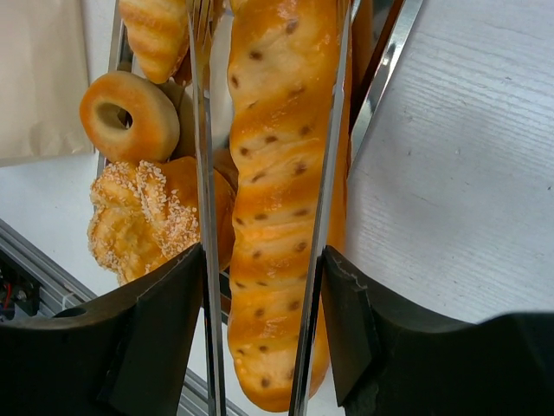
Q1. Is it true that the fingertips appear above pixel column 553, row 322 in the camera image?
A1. Yes

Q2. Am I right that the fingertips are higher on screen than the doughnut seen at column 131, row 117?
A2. No

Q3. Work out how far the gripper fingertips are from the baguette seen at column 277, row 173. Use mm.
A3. Approx. 82 mm

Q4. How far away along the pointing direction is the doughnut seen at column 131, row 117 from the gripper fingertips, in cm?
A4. Approx. 17.8 cm

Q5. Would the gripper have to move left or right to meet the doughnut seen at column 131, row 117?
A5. Left

